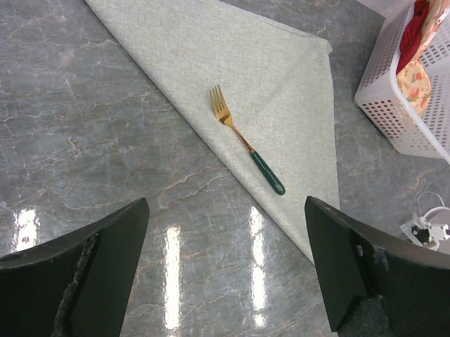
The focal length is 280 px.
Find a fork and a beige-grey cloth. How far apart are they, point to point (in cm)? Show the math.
Fork: pixel (222, 112), depth ≈ 39.0 cm
Beige-grey cloth: pixel (191, 45), depth ≈ 38.2 cm
Offset in the image plane ≈ 10.2 cm
Depth offset = 39.0 - 38.2 = 0.8 cm
Distance = sqrt(offset in the image plane^2 + depth offset^2) = sqrt(10.2^2 + 0.8^2) = 10.2 cm
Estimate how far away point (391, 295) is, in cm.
7.0
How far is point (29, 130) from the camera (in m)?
0.280
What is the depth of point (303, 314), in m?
0.432
